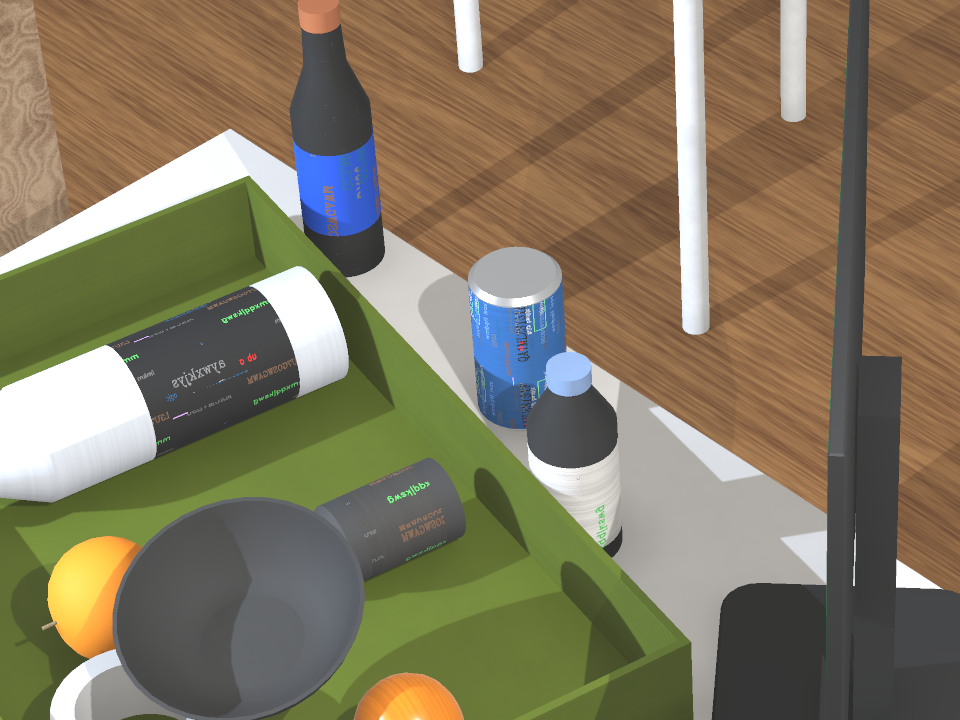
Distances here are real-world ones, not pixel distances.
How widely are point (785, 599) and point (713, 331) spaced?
1.213 meters

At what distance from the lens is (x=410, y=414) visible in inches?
93.97

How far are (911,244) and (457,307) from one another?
3.679ft

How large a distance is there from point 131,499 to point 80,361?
0.104 metres

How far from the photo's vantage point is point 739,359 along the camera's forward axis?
3388 mm

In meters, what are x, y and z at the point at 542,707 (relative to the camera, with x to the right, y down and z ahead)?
(0.039, 0.216, 2.075)

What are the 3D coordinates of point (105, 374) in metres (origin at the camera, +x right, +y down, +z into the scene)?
(-0.261, 0.010, 2.325)

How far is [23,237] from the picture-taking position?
3.000 m

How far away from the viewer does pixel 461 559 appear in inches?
89.99

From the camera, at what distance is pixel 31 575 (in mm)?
2300

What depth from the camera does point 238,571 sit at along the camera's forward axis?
85.58 inches

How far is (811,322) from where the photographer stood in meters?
3.426

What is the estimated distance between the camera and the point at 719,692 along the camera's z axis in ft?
7.104

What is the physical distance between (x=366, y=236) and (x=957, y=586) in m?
0.859

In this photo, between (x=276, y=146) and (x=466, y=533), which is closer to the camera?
(x=466, y=533)

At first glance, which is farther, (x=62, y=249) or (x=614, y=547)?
(x=62, y=249)
